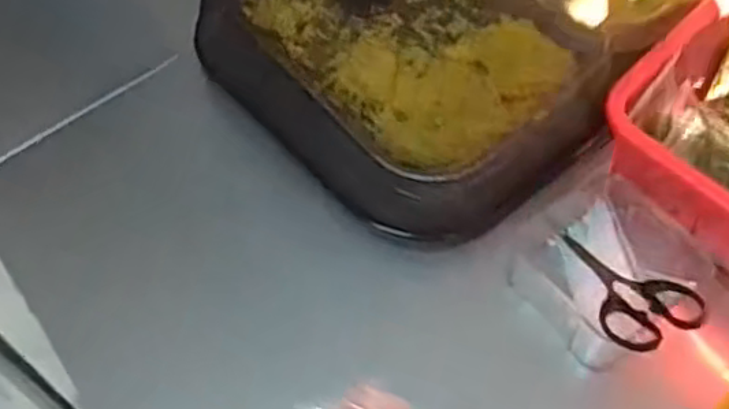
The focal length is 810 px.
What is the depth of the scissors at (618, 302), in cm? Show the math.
Opposite edges: (556, 237), (707, 305)
Real size across the line of sight ≈ 11.2 cm
Size in the image = √((707 - 556)² + (305 - 237)²) = 166 px
Depth = focal length · real size / size in the image = 810 · 11.2 / 166 = 54.7 cm
